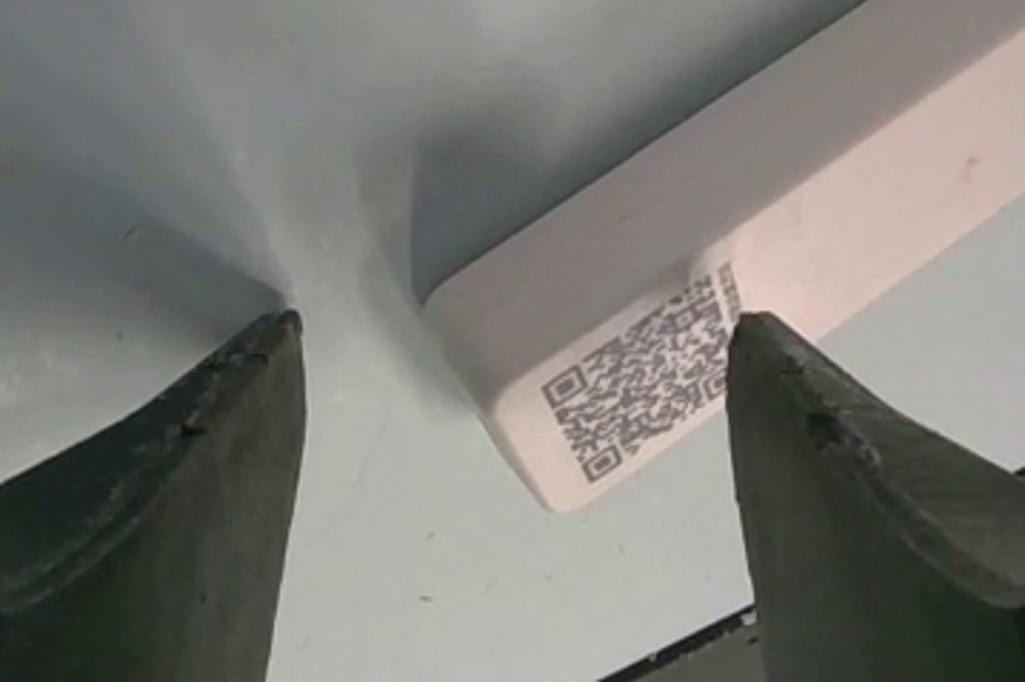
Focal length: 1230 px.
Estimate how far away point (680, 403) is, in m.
0.16
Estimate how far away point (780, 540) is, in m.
0.12
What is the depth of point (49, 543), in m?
0.08
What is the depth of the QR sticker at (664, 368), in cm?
15.9
